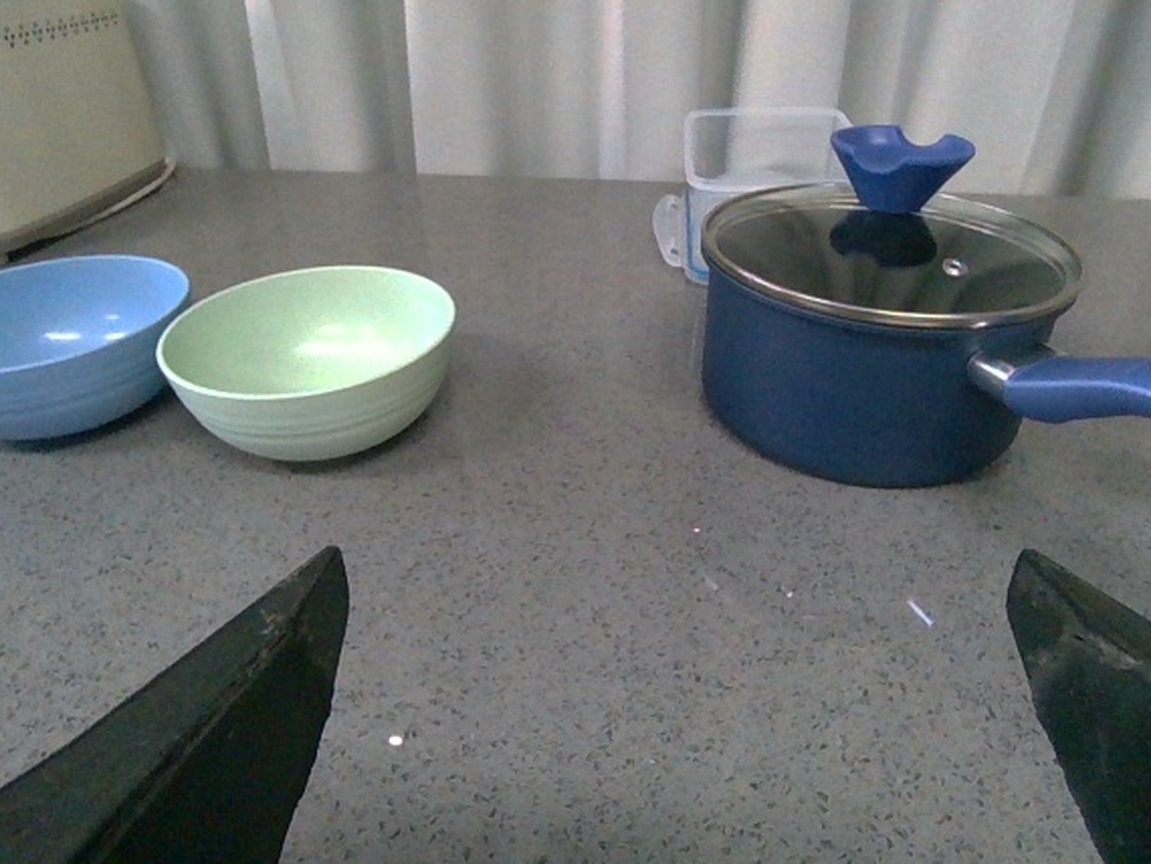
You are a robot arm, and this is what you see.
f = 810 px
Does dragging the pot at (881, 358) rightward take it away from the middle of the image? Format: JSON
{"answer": "yes"}

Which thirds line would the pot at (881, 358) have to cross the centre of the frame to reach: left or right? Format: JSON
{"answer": "left"}

